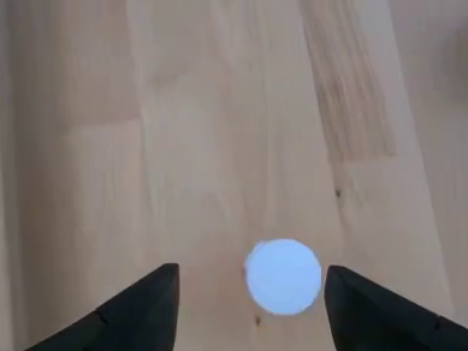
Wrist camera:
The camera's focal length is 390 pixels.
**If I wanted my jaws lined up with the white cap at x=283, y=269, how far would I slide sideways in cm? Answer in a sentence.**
The lateral offset of the white cap at x=283, y=269 from the gripper fingertips is 1.3 cm right.

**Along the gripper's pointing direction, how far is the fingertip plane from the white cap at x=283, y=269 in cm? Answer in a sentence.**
Looking down the gripper's axis, the fingertips are behind the white cap at x=283, y=269 by 2.6 cm.

